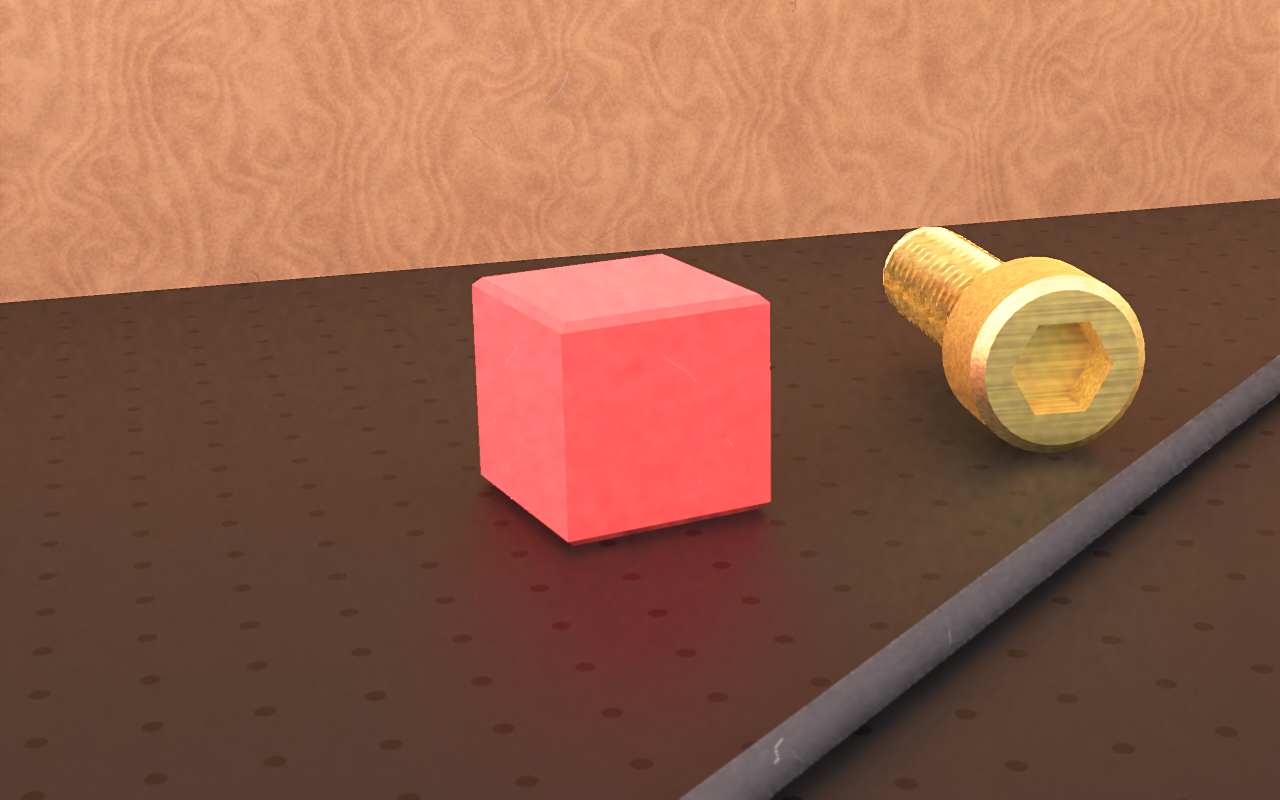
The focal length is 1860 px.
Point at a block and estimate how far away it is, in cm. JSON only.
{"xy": [623, 395], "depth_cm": 27.7}
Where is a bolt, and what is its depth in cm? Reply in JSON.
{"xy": [1020, 338], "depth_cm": 30.8}
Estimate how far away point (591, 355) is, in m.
0.273
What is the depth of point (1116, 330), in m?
0.310
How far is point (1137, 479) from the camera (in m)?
0.289
